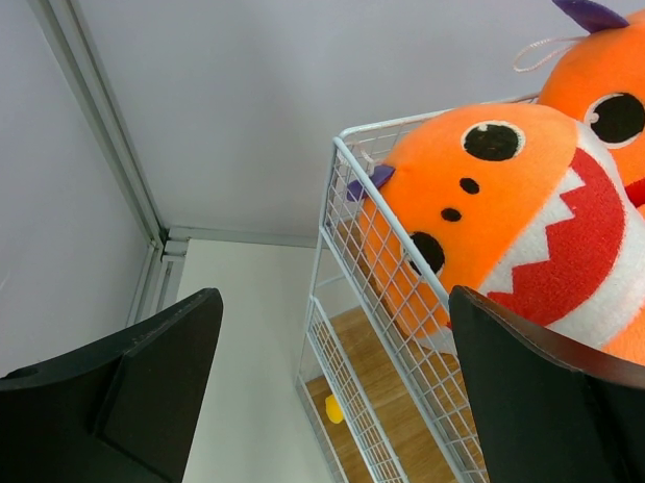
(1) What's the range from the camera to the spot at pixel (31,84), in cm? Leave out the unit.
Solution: 39.2
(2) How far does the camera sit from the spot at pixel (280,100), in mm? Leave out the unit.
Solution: 501
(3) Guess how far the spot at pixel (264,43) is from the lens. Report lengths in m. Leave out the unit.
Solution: 0.438
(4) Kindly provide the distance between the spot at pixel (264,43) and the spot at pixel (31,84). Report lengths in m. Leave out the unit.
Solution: 0.229
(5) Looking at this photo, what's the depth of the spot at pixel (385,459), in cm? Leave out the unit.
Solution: 30.3
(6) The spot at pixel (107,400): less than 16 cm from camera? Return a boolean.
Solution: True
